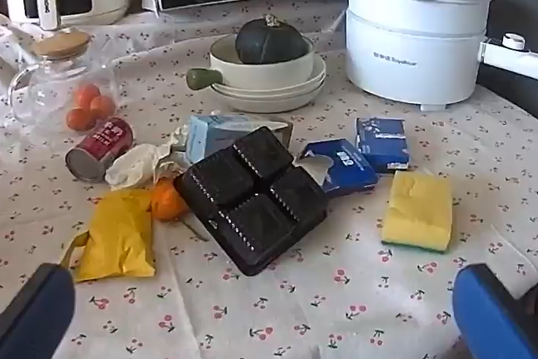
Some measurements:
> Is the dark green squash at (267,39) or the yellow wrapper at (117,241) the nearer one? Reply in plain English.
Comparing the dark green squash at (267,39) with the yellow wrapper at (117,241), the nearer to the camera is the yellow wrapper.
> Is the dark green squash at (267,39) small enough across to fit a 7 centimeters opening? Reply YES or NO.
NO.
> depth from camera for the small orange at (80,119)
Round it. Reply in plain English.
The distance from the camera to the small orange at (80,119) is 60 centimeters.
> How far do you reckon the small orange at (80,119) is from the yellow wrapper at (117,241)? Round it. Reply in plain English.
distance from the small orange at (80,119) to the yellow wrapper at (117,241) is roughly 27 centimeters
